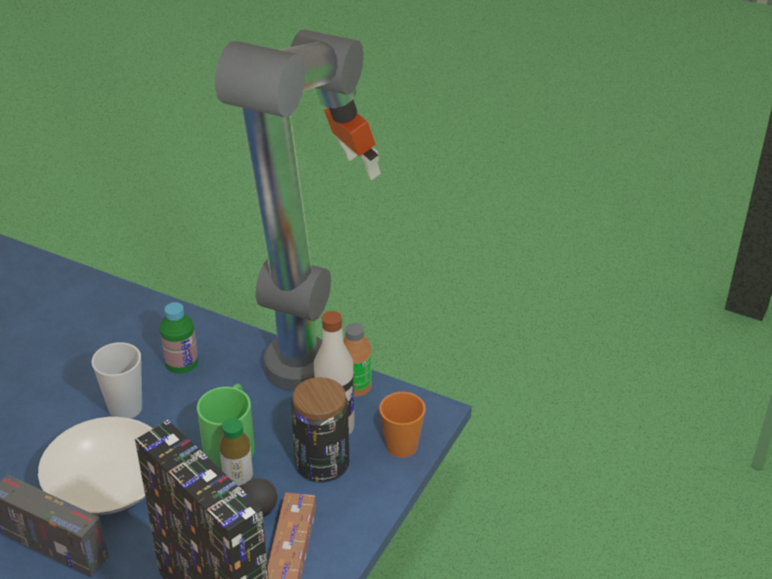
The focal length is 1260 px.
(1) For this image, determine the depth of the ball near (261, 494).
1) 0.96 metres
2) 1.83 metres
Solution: 2
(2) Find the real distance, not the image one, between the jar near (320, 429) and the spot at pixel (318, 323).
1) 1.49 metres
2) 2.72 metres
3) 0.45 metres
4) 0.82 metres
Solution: 1
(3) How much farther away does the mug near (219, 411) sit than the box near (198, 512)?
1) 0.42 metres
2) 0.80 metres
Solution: 1
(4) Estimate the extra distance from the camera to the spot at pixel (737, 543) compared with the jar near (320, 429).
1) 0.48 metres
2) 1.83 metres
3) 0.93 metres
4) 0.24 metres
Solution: 3
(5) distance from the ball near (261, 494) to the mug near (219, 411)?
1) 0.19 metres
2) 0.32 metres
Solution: 1
